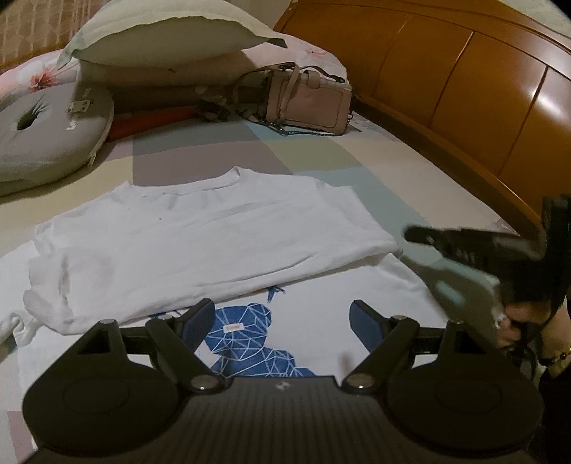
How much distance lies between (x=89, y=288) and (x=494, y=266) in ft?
1.183

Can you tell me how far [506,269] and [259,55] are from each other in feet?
2.250

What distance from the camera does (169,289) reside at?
0.208 m

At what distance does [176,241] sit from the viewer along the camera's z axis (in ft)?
0.847

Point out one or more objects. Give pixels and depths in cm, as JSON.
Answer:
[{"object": "bed", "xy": [321, 156], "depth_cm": 48.4}, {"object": "white T-shirt", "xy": [200, 250], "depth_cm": 25.6}]

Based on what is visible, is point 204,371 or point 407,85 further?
point 407,85

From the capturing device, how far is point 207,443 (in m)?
0.039

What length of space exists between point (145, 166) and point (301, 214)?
0.246m

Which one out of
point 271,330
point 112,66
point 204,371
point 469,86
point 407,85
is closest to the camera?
point 204,371

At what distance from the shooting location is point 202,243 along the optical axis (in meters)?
0.263

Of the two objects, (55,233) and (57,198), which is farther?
(57,198)

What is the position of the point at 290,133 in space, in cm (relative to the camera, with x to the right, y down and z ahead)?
(1.5, -23.1, 53.8)

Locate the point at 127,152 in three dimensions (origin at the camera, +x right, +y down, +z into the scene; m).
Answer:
(-0.265, -0.152, 0.378)

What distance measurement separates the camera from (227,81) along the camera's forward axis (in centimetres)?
56.7

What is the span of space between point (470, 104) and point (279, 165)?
57.7 cm

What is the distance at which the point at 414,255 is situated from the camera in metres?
0.326

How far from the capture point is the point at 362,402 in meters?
0.052

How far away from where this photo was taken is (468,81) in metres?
0.501
